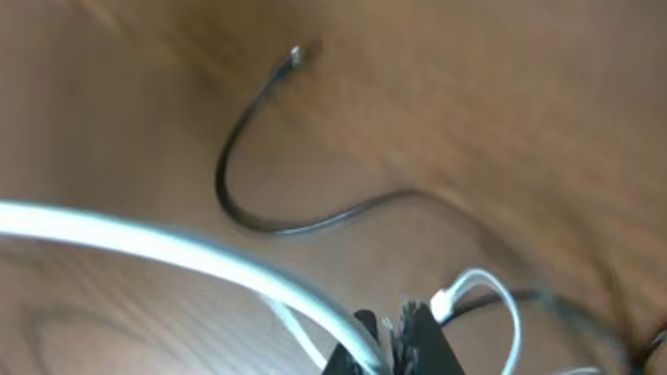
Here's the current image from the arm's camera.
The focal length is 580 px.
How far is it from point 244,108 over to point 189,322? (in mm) Roughly 160 millimeters in a straight line.
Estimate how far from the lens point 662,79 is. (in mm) About 386 millimeters.
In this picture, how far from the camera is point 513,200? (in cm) 39.1 centimeters.
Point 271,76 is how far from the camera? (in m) Estimated at 0.450 meters.
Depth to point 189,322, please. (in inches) It's roughly 16.7 inches from the lens.
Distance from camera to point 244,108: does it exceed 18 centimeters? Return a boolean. true
